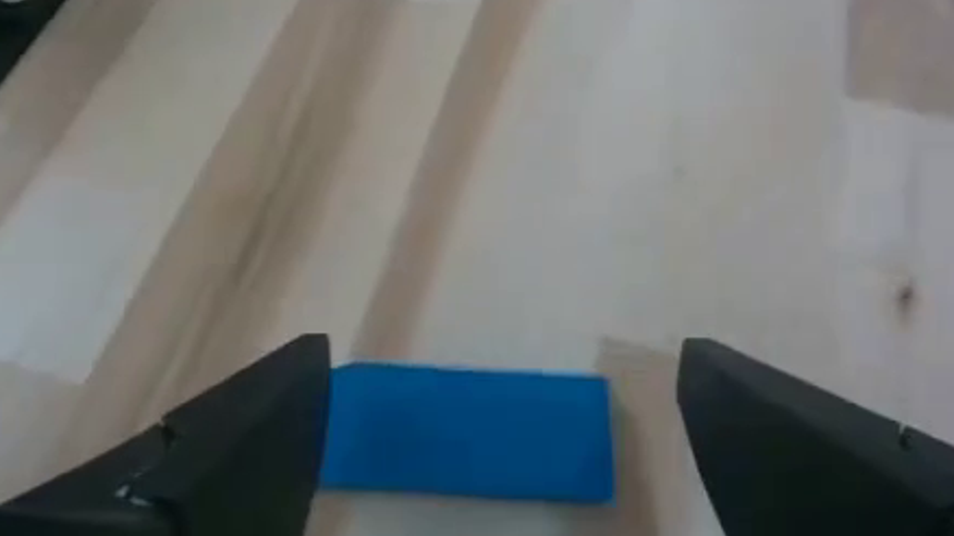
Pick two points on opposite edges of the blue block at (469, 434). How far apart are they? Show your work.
True size ≈ 2.1 cm
Endpoints: (466, 496), (473, 370)
Apparent size = √((473 − 466)² + (496 − 370)²) = 126 px
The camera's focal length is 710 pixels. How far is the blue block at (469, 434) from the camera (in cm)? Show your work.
Depth = focal length × true size ÷ apparent size = 710 × 2.1 ÷ 126 = 11.8 cm
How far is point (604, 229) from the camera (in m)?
0.143
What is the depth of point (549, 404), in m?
0.119
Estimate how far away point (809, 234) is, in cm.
14.4
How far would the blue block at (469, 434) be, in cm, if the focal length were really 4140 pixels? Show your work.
Depth = focal length × true size ÷ apparent size = 4140 × 2.1 ÷ 126 = 69.0 cm
